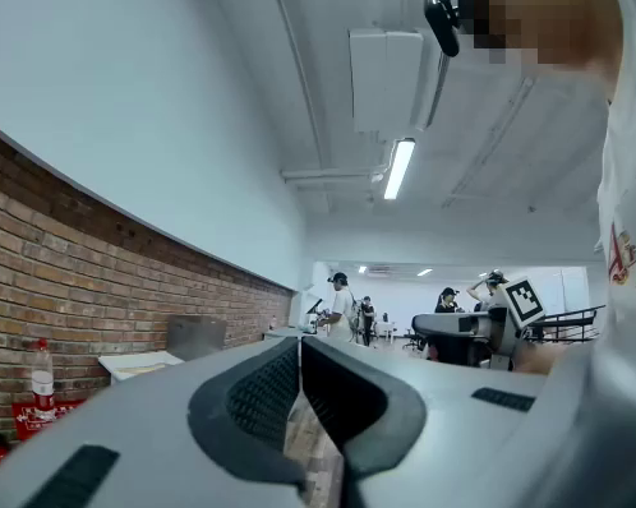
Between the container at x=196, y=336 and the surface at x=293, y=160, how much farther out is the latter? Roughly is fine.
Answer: 1.6 meters
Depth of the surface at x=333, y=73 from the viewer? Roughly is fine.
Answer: 1.5 meters
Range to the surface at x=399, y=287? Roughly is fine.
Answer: 5.1 meters
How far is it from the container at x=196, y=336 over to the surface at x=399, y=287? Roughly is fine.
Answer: 5.1 meters
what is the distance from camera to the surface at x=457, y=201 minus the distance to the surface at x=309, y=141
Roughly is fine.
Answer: 1.4 meters
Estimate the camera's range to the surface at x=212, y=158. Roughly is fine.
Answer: 1.1 meters
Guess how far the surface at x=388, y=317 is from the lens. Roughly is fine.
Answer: 5.0 meters
